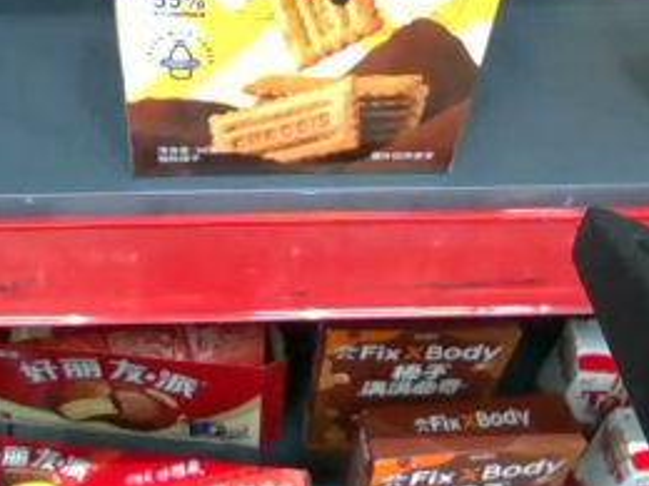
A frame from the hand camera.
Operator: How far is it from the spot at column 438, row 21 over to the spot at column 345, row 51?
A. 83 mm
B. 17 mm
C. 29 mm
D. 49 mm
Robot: C. 29 mm
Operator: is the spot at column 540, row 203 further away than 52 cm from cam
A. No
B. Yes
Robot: A. No
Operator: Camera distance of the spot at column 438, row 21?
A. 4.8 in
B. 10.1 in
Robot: B. 10.1 in
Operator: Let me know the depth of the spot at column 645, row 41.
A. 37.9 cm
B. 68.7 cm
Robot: A. 37.9 cm
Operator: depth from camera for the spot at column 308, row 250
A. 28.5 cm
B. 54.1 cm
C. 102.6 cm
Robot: A. 28.5 cm
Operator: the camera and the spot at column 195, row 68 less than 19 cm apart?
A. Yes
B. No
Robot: B. No
